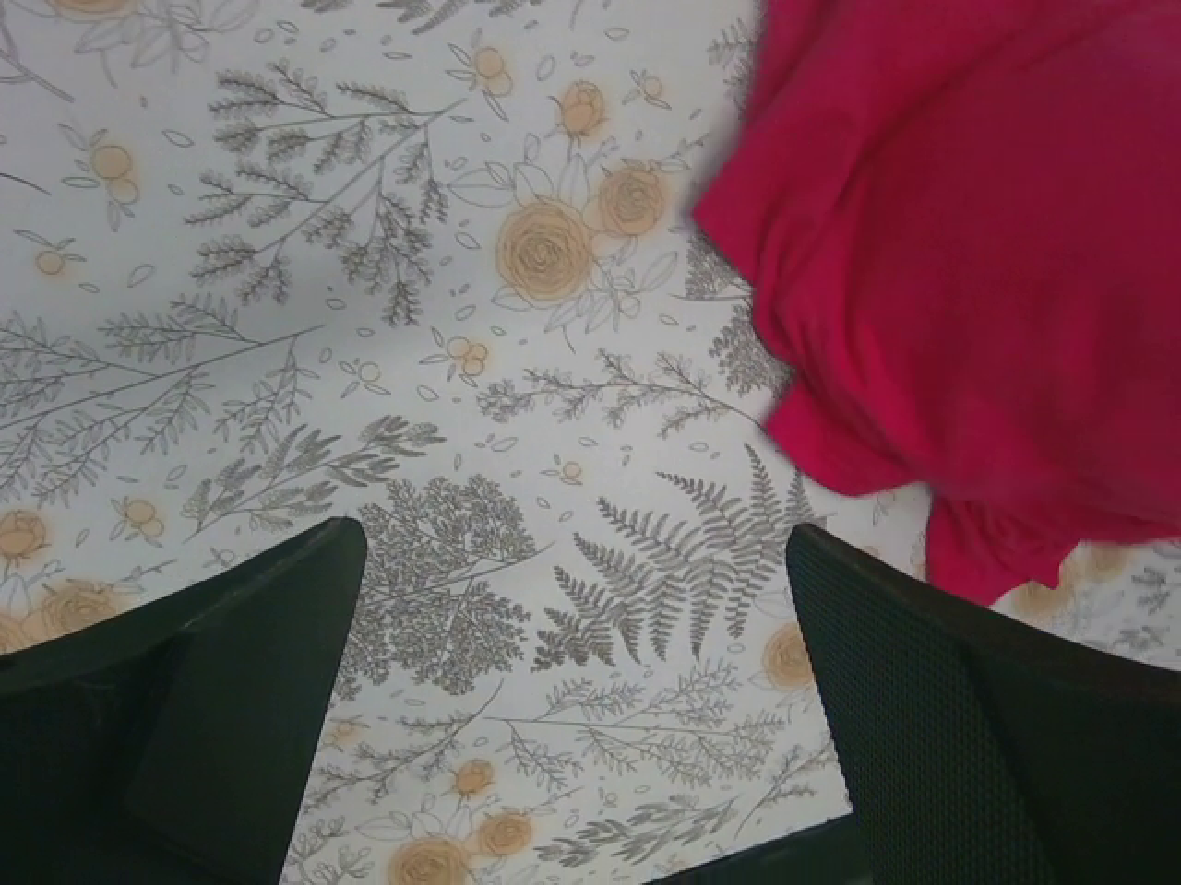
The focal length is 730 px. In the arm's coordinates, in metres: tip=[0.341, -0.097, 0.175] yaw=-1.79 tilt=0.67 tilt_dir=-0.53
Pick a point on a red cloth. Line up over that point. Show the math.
Red cloth: pixel (945, 201)
Where the gripper would land: (483, 400)
Error right in the picture ≈ 0.171 m
Error up in the picture ≈ 0.080 m
Picture right, in the arm's axes = (cos(yaw), sin(yaw)) = (cos(-1.79), sin(-1.79)) = (-0.217, -0.976)
Picture up, in the arm's axes = (-sin(yaw), cos(yaw)) = (0.976, -0.217)
Move = error right × picture right + error up × picture up = 0.171 × (-0.217, -0.976) + 0.080 × (0.976, -0.217) = (0.041, -0.184) m
Goal = tip + move = (0.341, -0.097) + (0.041, -0.184) = (0.382, -0.281) m
Length of the move = √(0.041² + (-0.184)²) = 0.189 m
Already lined up (within 0.02 m)? 0.189 ≥ 0.02, so no
